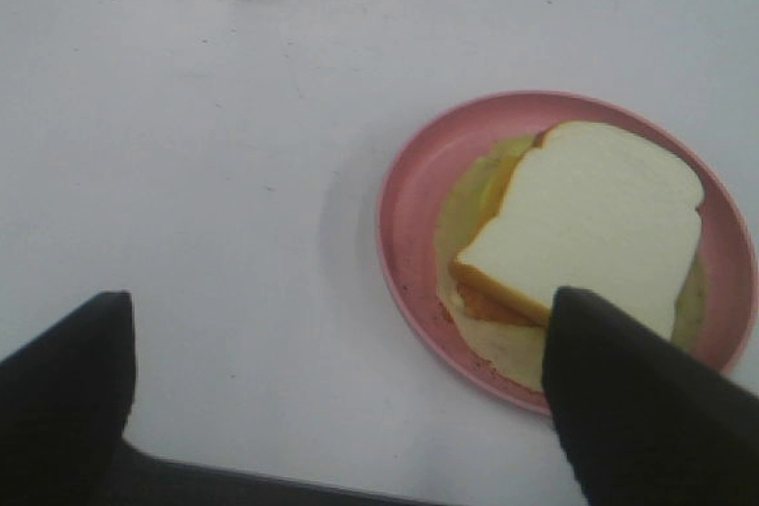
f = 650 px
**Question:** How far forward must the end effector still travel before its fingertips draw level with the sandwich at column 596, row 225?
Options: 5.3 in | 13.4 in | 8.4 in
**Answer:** 8.4 in

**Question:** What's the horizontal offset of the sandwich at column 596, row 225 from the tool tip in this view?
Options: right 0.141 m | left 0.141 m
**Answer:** right 0.141 m

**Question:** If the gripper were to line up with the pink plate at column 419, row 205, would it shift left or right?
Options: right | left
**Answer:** right

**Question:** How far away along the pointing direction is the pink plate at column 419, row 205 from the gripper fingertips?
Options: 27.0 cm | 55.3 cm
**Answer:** 27.0 cm

